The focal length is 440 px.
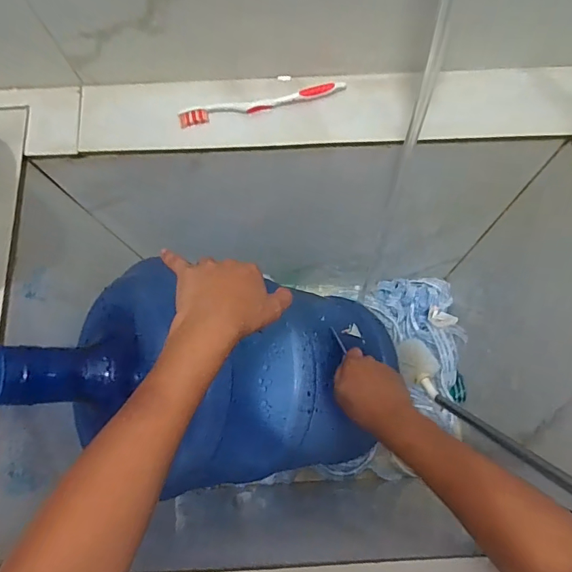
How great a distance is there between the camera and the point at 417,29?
1.480 ft

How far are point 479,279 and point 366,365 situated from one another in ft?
1.355

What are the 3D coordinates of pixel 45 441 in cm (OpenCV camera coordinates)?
(-25.3, 16.7, 46.9)

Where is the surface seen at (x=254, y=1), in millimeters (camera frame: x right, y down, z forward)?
(-28, -267, 446)

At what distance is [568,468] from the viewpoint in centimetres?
45.8

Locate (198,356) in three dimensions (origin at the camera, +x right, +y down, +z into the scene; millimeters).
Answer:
(-68, 57, 347)

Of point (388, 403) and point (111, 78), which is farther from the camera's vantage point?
point (111, 78)

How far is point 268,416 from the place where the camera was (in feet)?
1.474

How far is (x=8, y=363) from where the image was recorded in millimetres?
382

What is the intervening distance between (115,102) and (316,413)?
415 millimetres

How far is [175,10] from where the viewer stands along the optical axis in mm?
446

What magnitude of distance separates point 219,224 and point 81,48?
272mm

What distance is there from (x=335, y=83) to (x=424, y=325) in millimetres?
455

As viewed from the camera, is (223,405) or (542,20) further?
(542,20)

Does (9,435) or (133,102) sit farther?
(133,102)

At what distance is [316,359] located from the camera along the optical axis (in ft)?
1.664

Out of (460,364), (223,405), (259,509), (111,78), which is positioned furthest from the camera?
(460,364)

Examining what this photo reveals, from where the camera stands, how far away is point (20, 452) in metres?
0.440

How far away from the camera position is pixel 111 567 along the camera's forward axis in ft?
0.912

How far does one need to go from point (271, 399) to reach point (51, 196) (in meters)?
0.355

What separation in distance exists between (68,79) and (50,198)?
131 millimetres

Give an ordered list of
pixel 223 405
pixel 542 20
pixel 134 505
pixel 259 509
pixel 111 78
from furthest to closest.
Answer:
1. pixel 259 509
2. pixel 111 78
3. pixel 542 20
4. pixel 223 405
5. pixel 134 505

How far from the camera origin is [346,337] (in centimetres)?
56.7
